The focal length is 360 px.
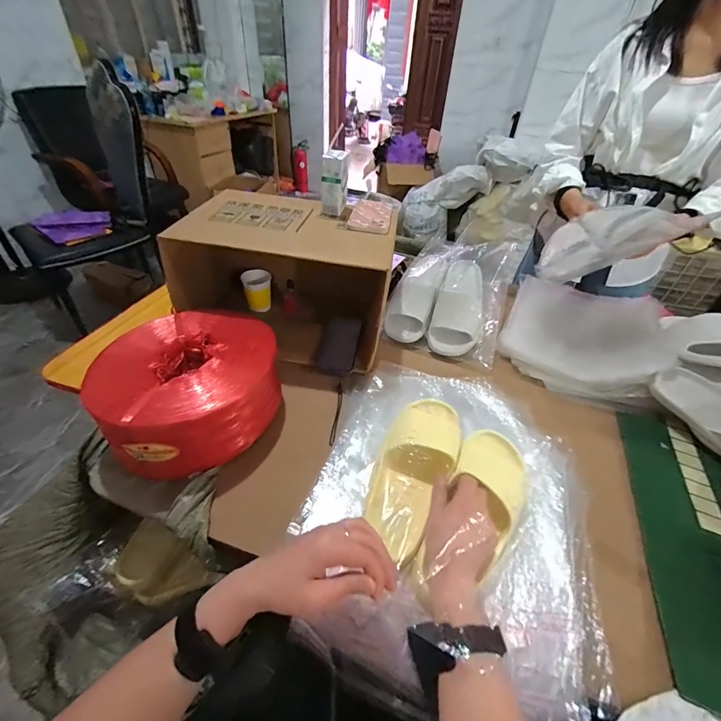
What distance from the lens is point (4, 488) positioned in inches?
47.52

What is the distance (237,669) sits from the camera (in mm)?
400

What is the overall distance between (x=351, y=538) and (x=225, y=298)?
731 millimetres

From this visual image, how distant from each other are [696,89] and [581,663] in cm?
120.1

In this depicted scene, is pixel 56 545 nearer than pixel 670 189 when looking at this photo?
Yes

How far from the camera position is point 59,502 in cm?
56.8

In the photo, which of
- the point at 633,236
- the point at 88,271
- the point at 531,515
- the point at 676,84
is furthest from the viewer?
the point at 88,271

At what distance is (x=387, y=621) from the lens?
425 millimetres

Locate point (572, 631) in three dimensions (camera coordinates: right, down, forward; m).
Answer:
(0.253, 0.323, 0.426)

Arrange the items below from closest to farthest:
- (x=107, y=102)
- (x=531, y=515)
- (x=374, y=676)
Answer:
(x=374, y=676) < (x=531, y=515) < (x=107, y=102)

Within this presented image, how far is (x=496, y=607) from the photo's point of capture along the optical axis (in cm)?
43.5

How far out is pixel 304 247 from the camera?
0.685 m

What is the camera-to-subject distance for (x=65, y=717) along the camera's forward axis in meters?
0.302

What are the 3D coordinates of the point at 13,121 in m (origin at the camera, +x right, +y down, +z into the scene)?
(-1.454, -1.001, 1.496)

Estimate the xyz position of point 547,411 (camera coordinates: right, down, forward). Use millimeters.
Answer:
(375, 102, 718)

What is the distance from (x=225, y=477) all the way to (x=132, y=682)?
249 millimetres

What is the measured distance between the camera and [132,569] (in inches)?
23.77

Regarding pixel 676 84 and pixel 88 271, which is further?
pixel 88 271

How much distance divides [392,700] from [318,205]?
0.827 m

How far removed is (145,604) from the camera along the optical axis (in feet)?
1.942

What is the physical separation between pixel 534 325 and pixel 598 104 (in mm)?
603

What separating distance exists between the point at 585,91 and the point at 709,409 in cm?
84.8

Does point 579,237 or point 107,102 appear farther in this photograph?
point 107,102
